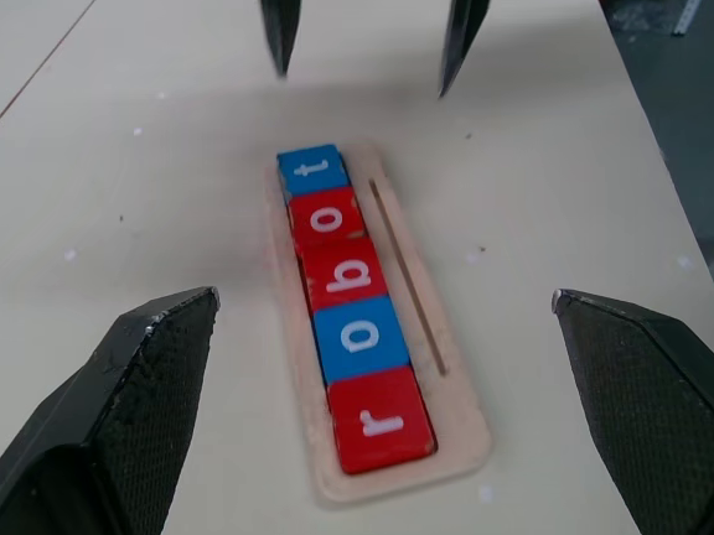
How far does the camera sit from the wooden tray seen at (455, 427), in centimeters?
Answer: 16.2 cm
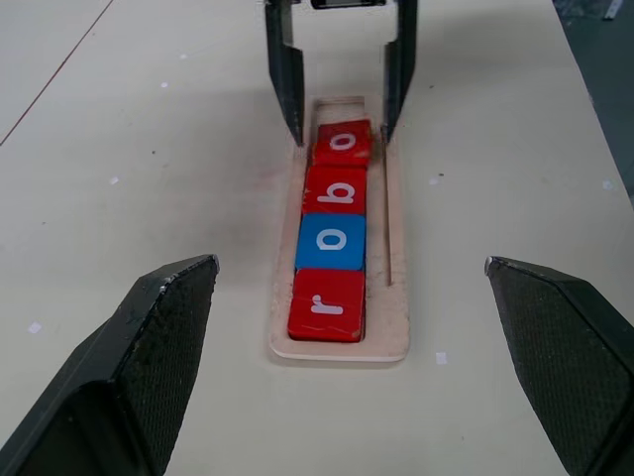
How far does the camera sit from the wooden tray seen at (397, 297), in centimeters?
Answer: 16.4 cm
